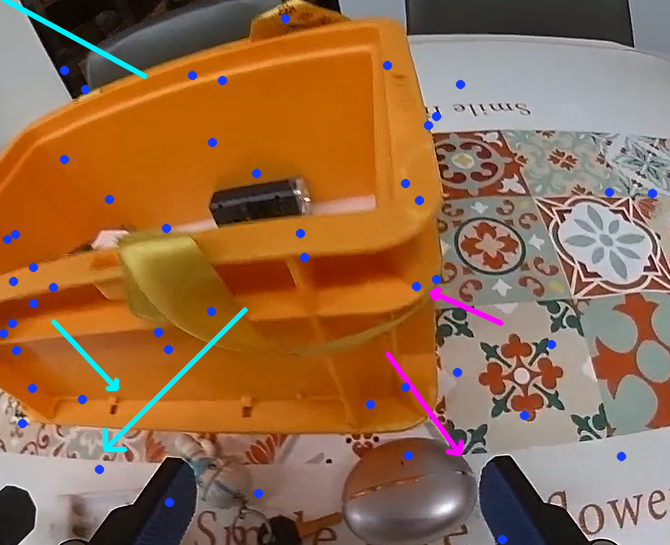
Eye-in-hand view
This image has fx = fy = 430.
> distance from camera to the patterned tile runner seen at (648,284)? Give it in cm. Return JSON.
{"estimate_cm": 24.3}
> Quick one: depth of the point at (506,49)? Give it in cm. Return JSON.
{"estimate_cm": 51.9}
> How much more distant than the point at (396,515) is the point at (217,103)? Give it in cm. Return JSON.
{"estimate_cm": 9.3}
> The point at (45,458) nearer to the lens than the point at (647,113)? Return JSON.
{"estimate": true}
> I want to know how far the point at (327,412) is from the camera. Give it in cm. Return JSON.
{"estimate_cm": 21.4}
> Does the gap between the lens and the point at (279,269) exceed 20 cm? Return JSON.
{"estimate": false}
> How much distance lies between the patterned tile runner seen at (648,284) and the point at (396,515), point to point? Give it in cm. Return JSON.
{"estimate_cm": 22.8}
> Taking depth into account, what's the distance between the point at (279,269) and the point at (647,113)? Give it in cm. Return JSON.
{"estimate_cm": 49.9}
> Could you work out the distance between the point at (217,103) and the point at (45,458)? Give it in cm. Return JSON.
{"estimate_cm": 27.4}
